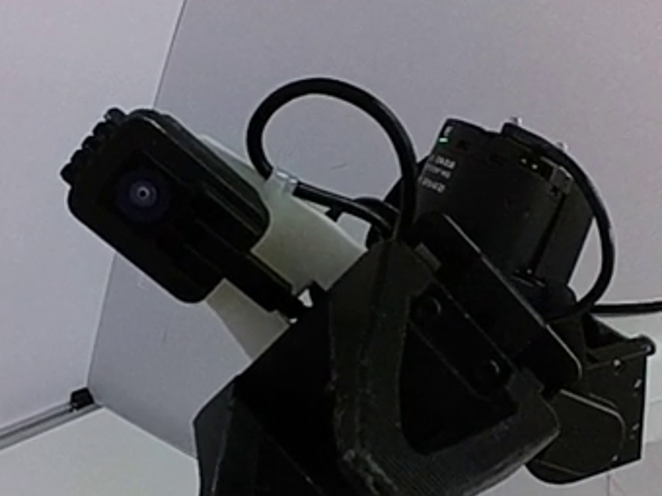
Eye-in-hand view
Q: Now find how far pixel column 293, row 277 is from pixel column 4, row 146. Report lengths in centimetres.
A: 49.3 cm
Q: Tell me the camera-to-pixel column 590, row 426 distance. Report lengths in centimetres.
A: 24.8 cm
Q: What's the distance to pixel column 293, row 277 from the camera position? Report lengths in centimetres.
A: 20.7 cm
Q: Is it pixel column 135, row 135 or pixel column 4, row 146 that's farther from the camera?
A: pixel column 4, row 146
